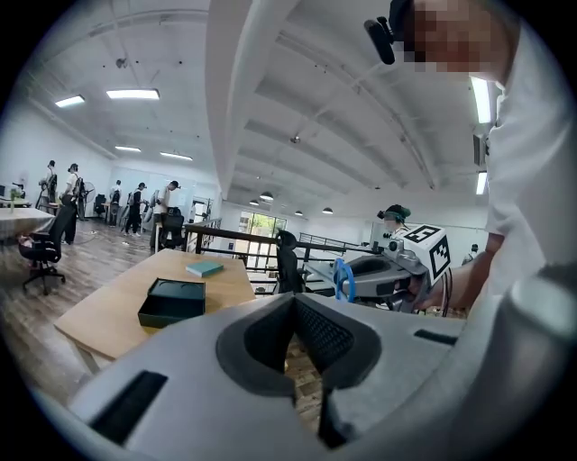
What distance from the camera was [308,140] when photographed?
353.2cm

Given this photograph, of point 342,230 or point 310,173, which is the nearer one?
point 310,173

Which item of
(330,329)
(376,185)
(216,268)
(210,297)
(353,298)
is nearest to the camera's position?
(330,329)

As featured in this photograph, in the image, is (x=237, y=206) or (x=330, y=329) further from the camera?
(x=237, y=206)

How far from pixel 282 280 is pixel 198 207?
17.179 ft

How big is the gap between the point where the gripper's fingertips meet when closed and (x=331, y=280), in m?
1.43

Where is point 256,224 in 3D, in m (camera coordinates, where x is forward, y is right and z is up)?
(6.011, -1.483, 0.145)

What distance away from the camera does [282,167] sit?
505.6 centimetres

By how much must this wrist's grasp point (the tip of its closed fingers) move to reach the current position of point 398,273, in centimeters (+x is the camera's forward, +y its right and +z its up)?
(4.6, 14.5, -1.1)

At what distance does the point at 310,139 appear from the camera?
3405 mm

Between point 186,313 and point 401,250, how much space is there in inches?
28.10

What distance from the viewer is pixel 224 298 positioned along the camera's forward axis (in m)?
0.63

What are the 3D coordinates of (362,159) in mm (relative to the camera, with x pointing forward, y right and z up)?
(3852, 2391, 2225)

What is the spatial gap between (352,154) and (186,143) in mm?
5996

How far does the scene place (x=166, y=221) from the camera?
84.92 inches

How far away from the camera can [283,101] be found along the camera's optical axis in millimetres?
2056

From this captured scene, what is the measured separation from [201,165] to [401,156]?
7011 mm

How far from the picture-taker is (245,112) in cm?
267.6

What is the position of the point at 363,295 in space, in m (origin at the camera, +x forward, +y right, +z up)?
(0.158, 0.100, -0.091)

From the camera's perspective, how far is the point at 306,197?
733.2cm

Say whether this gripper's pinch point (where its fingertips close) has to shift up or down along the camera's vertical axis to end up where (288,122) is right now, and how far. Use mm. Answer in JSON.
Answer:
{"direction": "up", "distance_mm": 2698}

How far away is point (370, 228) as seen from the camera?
20.508ft

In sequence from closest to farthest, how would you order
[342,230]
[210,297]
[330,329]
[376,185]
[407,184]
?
1. [330,329]
2. [210,297]
3. [407,184]
4. [376,185]
5. [342,230]

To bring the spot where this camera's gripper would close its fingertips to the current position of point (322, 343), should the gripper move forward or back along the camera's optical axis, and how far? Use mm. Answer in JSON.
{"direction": "back", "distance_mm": 42}

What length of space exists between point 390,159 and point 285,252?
4.40 metres

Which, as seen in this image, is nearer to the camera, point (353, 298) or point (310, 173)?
point (353, 298)

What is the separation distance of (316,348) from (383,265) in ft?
0.63
